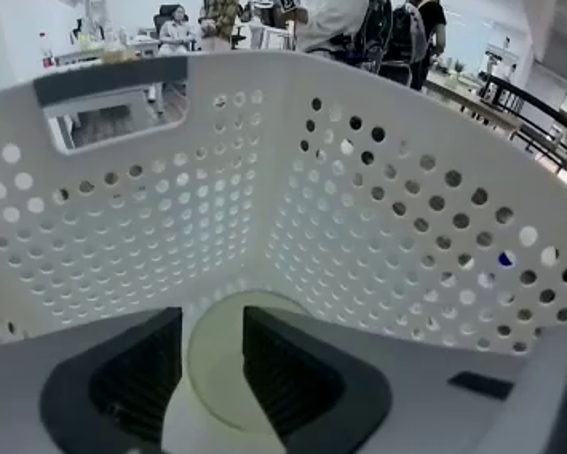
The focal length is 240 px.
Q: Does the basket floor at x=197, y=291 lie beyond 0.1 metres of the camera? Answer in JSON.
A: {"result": true}
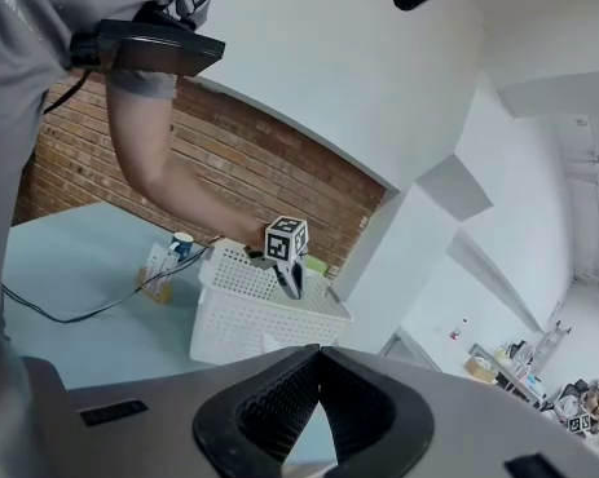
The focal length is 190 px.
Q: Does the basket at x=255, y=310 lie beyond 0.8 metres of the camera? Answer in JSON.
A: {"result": false}
